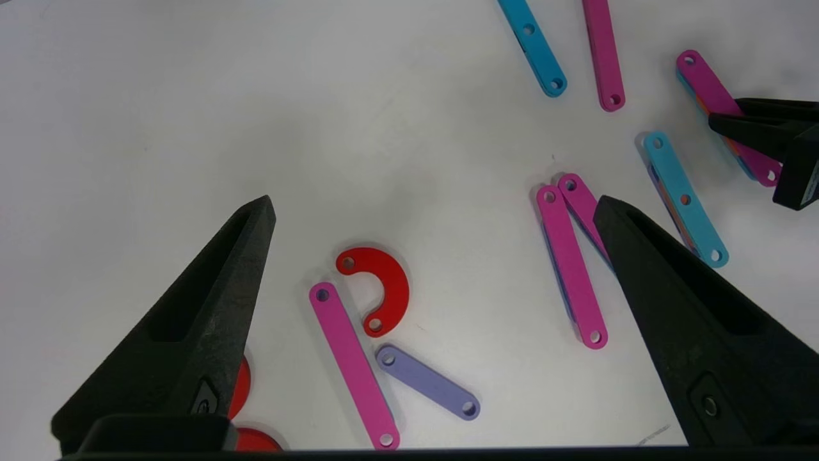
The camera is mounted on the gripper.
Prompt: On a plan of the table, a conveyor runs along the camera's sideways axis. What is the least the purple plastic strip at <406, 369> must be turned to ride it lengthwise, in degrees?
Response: 32

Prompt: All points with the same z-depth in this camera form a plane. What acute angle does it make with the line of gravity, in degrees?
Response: 83

